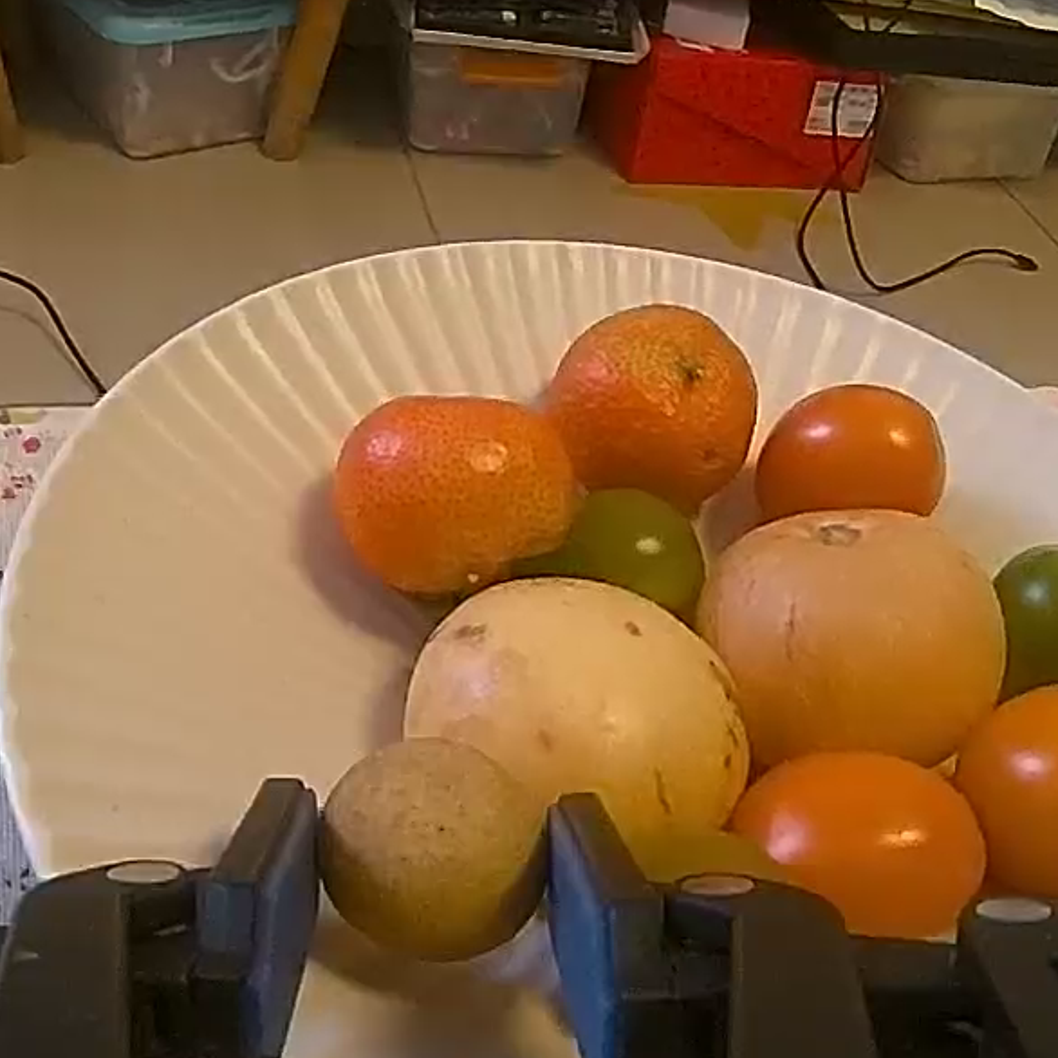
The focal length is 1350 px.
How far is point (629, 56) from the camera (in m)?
0.975
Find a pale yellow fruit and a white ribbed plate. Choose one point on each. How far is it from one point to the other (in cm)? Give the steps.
Pale yellow fruit: at (575, 681), depth ≈ 18.3 cm
White ribbed plate: at (194, 641), depth ≈ 19.8 cm
Difference across the image ≈ 5.5 cm
Depth difference = 19.8 − 18.3 = 1.5 cm
Straight-line distance = √(difference across the image² + depth difference²) = √(5.5² + 1.5²) = 5.7 cm
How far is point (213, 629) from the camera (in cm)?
20.2
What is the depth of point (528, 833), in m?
0.145
